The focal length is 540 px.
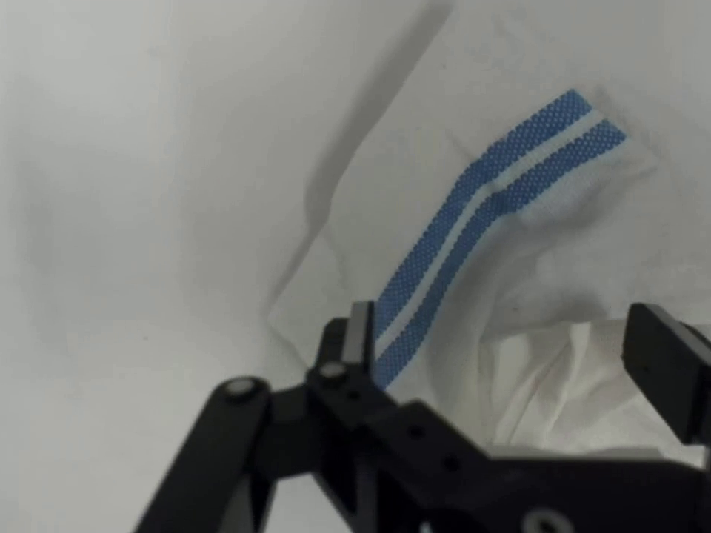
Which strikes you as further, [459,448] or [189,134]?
[189,134]

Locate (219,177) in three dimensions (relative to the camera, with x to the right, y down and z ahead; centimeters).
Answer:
(-5.5, -3.6, 22.6)

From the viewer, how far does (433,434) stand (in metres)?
0.091

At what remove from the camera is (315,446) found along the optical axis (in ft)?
0.376

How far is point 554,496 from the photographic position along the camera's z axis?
0.246ft

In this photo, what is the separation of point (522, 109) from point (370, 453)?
14.9cm

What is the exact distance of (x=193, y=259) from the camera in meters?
0.242

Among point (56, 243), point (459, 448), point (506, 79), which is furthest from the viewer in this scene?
point (56, 243)

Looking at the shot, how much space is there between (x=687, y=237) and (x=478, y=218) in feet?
0.278

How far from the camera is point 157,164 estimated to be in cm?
22.7

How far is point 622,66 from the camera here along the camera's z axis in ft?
0.623

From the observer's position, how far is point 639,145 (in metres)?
0.197

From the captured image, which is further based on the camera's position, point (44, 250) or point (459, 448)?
point (44, 250)

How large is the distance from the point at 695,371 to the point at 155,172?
0.666 feet

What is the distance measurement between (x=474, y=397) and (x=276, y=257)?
106mm

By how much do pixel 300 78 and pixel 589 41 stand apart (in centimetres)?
10.6

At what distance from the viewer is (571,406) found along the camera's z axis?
0.214 m

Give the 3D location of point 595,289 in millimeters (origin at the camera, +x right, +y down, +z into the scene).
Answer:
(98, 9, 214)

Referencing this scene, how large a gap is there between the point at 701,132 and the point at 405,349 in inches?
5.69

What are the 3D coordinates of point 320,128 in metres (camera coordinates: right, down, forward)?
(-0.013, -0.054, 0.213)

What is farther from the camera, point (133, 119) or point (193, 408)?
point (193, 408)

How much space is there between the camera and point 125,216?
238 mm

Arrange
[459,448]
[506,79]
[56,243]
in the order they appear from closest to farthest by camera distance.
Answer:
1. [459,448]
2. [506,79]
3. [56,243]
